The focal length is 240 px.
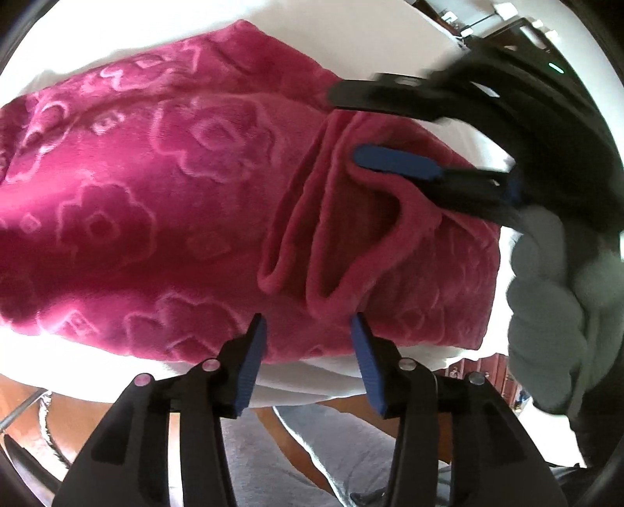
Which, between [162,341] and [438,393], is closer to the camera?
[438,393]

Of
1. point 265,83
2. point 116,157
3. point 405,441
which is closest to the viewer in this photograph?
point 405,441

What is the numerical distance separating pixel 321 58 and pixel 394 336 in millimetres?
256

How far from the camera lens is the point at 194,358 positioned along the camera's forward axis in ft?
0.364

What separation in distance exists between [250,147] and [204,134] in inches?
1.14

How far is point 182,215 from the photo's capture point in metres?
0.121

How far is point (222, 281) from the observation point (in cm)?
12.5

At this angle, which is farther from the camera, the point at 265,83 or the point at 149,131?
the point at 265,83

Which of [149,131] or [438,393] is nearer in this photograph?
[438,393]

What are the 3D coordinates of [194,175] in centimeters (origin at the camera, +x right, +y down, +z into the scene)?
(-6.5, -4.6, 12.1)

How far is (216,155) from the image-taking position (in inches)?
4.85

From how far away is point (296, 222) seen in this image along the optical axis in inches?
5.36

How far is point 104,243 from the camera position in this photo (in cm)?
10.2

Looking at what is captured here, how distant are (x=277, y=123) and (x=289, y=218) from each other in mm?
61

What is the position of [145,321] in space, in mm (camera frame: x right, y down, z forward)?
(-87, 35, 105)

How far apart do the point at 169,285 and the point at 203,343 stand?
1.39 inches

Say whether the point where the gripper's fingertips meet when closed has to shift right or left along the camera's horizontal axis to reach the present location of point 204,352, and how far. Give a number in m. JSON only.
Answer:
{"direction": "left", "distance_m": 0.055}

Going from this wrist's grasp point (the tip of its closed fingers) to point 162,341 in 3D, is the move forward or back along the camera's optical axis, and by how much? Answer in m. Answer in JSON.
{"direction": "back", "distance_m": 0.025}

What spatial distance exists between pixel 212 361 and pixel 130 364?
0.101m

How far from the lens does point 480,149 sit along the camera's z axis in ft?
0.895

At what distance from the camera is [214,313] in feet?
0.389

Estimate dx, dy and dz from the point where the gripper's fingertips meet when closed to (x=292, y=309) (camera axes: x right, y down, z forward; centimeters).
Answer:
(-0.9, -0.5, 0.6)

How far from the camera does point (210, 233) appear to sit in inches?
5.05

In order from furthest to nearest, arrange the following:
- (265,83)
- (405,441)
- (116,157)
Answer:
(265,83), (116,157), (405,441)

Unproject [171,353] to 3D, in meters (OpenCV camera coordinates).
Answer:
(-0.074, 0.052, 0.107)

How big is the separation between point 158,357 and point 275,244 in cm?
9.5

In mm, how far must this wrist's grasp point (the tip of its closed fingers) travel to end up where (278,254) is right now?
40
